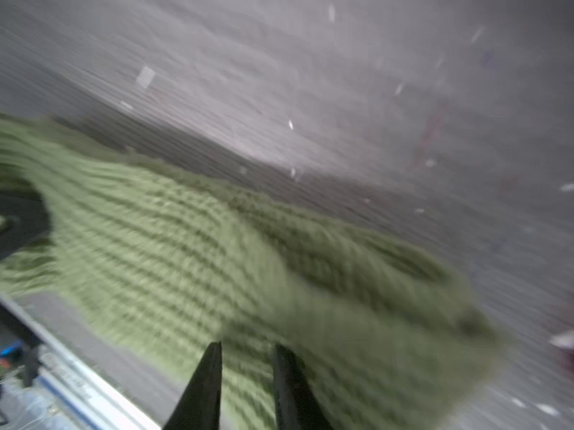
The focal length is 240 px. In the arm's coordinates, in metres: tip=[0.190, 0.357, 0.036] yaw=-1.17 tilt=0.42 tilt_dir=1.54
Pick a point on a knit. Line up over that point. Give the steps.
Knit: at (220, 281)
Going straight down, the gripper lands at: (258, 352)
Error right in the picture ≈ -0.020 m
Error up in the picture ≈ 0.023 m
Picture right, in the arm's axes = (cos(yaw), sin(yaw)) = (cos(-1.17), sin(-1.17)) = (0.390, -0.921)
Picture up, in the arm's axes = (-sin(yaw), cos(yaw)) = (0.921, 0.390)
Move = error right * picture right + error up * picture up = -0.020 * (0.390, -0.921) + 0.023 * (0.921, 0.390) = (0.013, 0.027) m
Goal = tip + move = (0.190, 0.357) + (0.013, 0.027) = (0.203, 0.384) m
Length of the move = sqrt(0.013^2 + 0.027^2) = 0.030 m
Lined up to begin with (within 0.02 m)? 0.030 >= 0.02, so no
